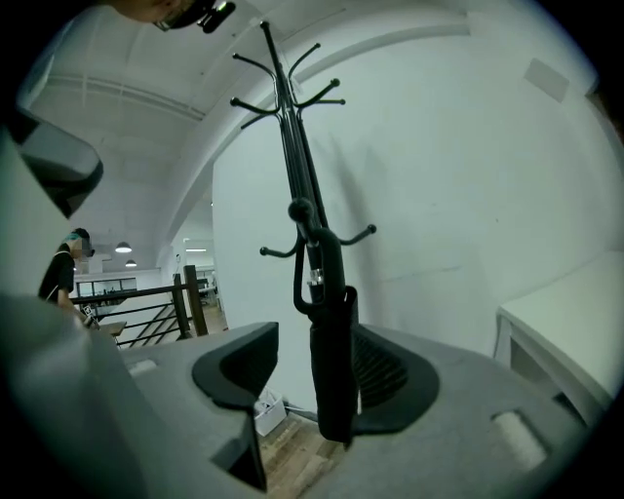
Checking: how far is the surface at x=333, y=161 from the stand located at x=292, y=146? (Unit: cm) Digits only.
36.8
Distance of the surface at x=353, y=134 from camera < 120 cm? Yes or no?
yes
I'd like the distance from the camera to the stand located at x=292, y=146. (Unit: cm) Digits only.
28.5
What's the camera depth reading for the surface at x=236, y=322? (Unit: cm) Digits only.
95.3
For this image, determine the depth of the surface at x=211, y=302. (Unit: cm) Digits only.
507.3
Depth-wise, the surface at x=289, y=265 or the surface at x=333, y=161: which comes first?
surface at x=333, y=161
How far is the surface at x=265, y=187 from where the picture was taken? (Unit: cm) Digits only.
80.7
